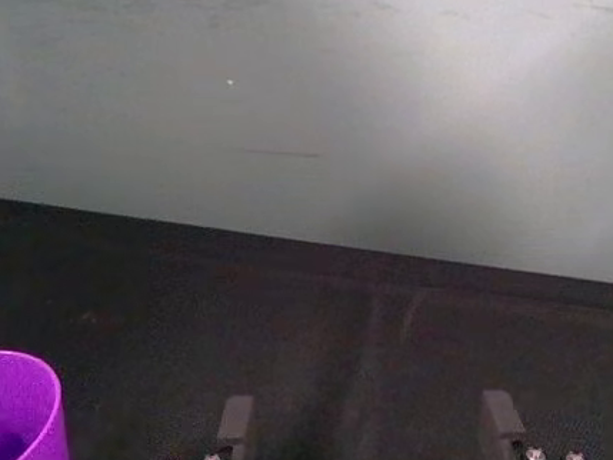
the spot at pixel <67, 213> camera range (cm):
46.0
the spot at pixel <93, 3> camera distance (cm):
71.3
the spot at pixel <507, 240> distance from viewpoint (cm):
68.9
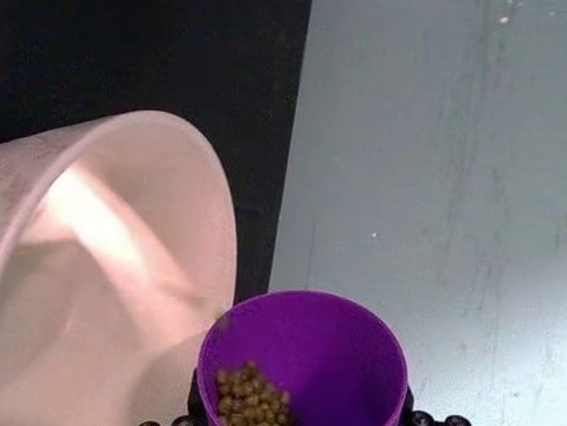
the cup at pixel <302, 385> camera range (cm):
17.1
the spot at pixel <248, 92> camera distance (cm):
39.9
the spot at pixel <470, 316> distance from viewpoint (cm):
71.4
